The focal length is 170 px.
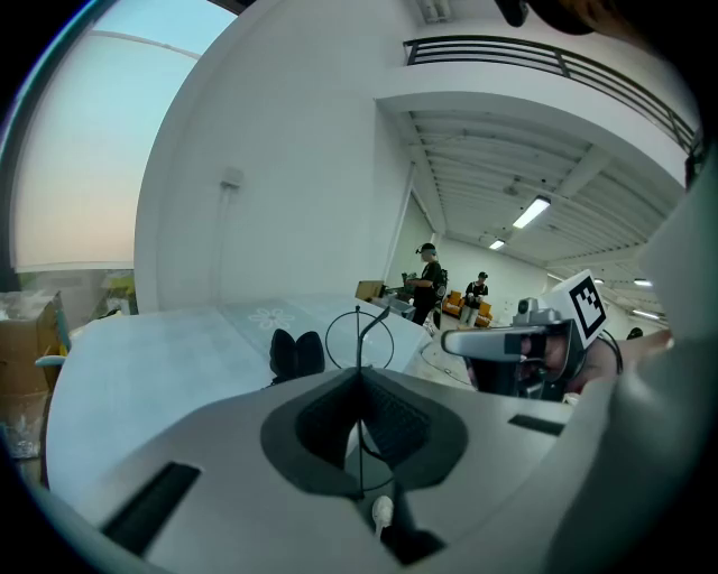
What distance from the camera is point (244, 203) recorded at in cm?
65.2

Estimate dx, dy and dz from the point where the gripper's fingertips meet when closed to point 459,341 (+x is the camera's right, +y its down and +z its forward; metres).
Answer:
(0.093, 0.002, 0.040)

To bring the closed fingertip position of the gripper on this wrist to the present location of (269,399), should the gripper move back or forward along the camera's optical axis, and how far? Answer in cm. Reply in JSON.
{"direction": "back", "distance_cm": 4.6}

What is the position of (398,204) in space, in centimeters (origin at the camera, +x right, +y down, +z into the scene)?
(52.0, -104.5, 201.4)

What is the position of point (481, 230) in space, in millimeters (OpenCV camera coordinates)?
(3142, -1417, 3635)

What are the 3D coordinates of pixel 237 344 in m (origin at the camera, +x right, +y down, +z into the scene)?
(-0.304, 0.148, 0.361)

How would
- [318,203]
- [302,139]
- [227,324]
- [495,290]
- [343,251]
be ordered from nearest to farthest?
[227,324]
[302,139]
[318,203]
[343,251]
[495,290]

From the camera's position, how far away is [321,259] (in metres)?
1.19

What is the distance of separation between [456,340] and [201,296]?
938 mm

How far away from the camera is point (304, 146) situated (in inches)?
30.28

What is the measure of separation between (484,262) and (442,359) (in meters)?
3.60

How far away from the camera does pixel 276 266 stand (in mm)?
910

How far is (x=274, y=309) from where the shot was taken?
1.971ft

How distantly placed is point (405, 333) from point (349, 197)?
107.0cm

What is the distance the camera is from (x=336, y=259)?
132.9 centimetres

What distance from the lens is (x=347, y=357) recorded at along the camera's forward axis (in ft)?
1.47

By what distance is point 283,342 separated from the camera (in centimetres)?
37.5

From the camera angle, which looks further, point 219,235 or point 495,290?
point 495,290

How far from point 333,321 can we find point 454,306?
482.9cm

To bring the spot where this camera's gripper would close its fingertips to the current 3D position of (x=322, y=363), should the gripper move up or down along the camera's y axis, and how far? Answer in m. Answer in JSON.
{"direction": "down", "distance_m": 0.117}

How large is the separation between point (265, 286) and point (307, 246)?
0.37m

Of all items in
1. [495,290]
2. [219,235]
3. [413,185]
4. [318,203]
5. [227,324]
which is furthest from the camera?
[495,290]

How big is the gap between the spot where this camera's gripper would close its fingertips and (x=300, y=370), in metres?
0.29

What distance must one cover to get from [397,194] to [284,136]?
5.084 ft

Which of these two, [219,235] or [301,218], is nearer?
[219,235]

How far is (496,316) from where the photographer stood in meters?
4.19

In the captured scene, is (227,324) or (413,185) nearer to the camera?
(227,324)
